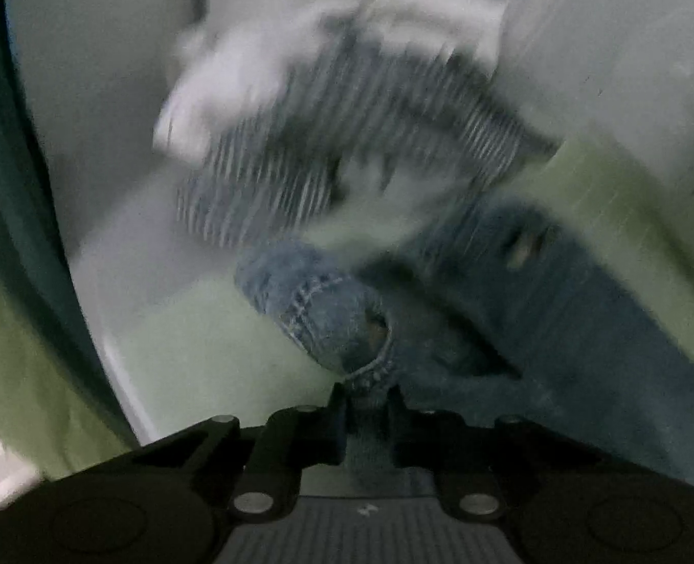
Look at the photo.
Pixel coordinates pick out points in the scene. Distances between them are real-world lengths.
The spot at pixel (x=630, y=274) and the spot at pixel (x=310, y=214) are 43 cm apart.
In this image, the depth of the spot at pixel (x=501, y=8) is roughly 43 cm.
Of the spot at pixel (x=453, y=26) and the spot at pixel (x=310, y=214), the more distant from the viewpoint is the spot at pixel (x=453, y=26).
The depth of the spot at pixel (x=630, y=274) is 41 cm.
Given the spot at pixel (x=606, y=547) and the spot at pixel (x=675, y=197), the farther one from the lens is the spot at pixel (x=675, y=197).
